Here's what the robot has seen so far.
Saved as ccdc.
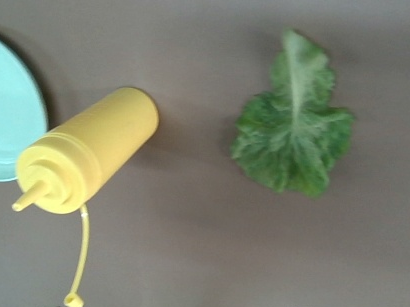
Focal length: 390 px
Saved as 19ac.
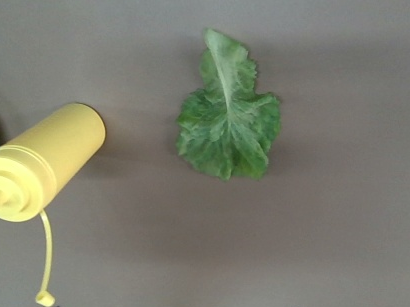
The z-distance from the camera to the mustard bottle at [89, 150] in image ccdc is 308 millimeters.
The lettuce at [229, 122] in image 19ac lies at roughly 428 millimeters from the camera.
